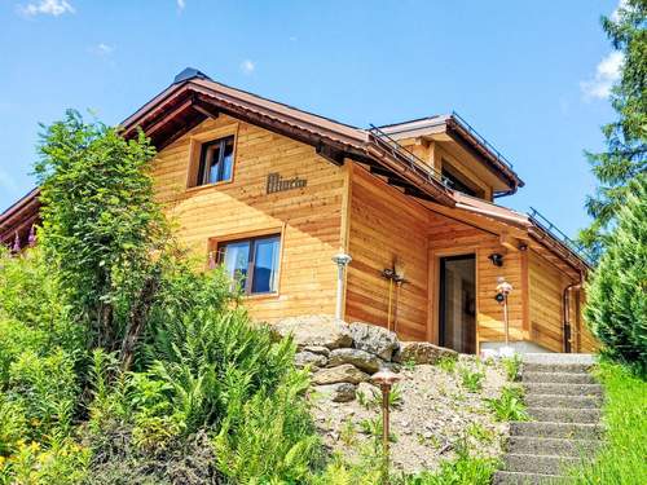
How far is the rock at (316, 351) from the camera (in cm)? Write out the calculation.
Opposite edges: (302, 347), (329, 352)
Real size ≈ 33.8 cm
Apparent size = √((329 − 302)² + (352 − 347)²) = 27 px
Focal length ≈ 630 px
Distance from the camera = focal length × real size / apparent size = 630 × 33.8 / 27 = 788.7 cm
